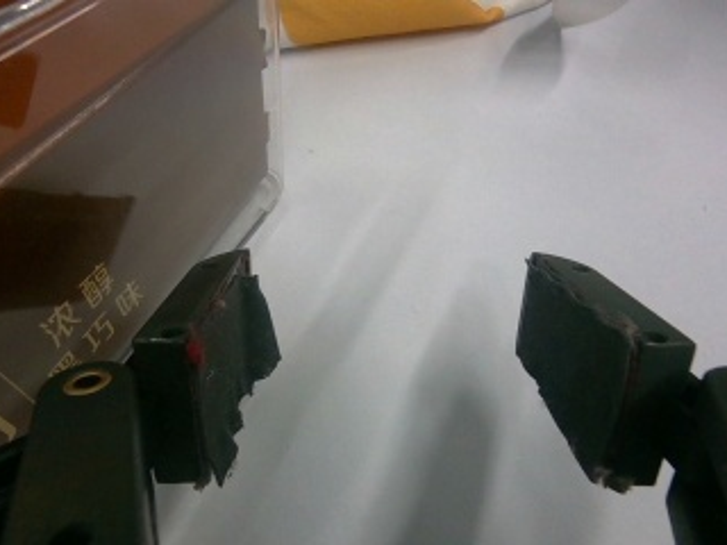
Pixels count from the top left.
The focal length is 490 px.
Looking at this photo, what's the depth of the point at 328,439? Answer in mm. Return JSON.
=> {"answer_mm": 109}
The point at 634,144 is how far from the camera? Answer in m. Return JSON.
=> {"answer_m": 0.178}
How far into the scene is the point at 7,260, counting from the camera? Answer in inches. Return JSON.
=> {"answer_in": 2.7}
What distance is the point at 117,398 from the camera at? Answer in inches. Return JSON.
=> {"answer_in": 2.3}
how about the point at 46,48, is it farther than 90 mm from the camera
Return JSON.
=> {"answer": false}
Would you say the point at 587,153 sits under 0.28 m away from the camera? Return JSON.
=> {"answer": true}
